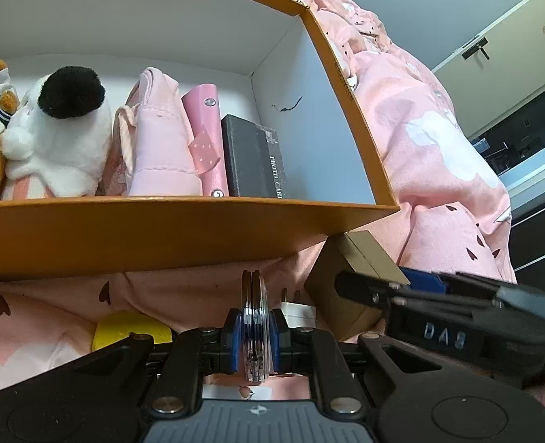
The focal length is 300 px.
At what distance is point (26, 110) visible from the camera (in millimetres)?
110

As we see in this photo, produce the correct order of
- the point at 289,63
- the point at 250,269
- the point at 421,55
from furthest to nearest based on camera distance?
the point at 421,55 > the point at 289,63 > the point at 250,269

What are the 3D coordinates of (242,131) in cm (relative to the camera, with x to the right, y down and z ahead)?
(-2.0, -6.0, 19.2)

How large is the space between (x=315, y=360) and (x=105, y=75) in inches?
10.79

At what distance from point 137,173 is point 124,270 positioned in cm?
8.2

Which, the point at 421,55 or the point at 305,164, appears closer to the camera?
the point at 305,164

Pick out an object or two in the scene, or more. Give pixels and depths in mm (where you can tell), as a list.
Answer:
- pink pouch [159,144]: 137 mm
- white plug [297,311]: 219 mm
- gold box [333,306]: 221 mm
- cabinet [520,55]
- clear round glittery disc [254,298]
- orange box [135,234]

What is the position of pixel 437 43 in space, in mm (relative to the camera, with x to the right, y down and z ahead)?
(1187, -1293, 1631)

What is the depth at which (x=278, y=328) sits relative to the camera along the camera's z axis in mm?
111

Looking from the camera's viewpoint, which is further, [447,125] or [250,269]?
[447,125]

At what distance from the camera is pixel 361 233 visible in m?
0.235

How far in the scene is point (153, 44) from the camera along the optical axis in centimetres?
23.4

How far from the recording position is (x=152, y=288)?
19.0 centimetres

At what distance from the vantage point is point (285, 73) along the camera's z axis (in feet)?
0.918

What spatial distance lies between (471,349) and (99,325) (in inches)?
7.99

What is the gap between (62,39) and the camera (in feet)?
0.591

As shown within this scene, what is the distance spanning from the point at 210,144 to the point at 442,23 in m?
2.246

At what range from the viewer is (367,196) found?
8.40 inches
